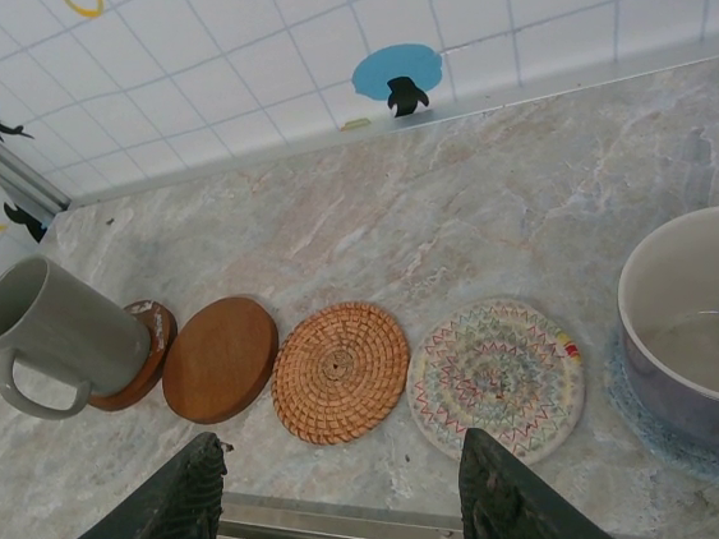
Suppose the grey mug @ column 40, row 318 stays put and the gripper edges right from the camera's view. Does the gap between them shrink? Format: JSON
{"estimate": "no"}
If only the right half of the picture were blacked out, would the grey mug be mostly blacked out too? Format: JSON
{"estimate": "no"}
